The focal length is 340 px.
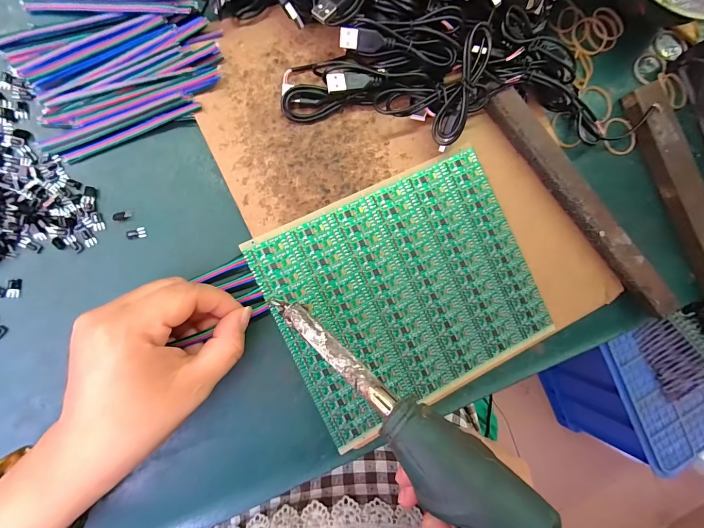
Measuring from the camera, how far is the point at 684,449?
0.83 m

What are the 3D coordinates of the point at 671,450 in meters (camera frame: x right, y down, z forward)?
(0.772, 0.450, 0.830)

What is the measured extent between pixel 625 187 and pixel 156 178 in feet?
1.29

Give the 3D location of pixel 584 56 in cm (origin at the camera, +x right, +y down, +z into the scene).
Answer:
(20.2, -18.0, 29.9)

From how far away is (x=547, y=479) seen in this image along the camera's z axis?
1335 mm

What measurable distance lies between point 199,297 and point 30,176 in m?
0.14

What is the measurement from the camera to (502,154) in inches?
11.15

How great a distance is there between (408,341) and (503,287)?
0.09 meters

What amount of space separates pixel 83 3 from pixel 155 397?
0.26 metres

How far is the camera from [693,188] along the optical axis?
293 mm

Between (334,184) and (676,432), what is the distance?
109.0cm

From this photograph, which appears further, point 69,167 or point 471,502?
point 69,167

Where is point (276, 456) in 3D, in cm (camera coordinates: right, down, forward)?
(-5.5, 14.1, 25.2)

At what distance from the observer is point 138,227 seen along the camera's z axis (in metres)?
0.24

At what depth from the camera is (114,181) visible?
0.775 ft

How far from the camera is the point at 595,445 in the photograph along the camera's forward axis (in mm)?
1254

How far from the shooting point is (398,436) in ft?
0.56

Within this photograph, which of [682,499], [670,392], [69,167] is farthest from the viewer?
[682,499]

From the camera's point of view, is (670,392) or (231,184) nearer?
(231,184)

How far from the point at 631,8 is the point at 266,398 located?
426mm

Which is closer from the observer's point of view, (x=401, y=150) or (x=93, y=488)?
(x=93, y=488)

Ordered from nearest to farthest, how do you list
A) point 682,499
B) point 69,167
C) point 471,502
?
point 471,502 < point 69,167 < point 682,499

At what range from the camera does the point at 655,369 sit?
823 millimetres
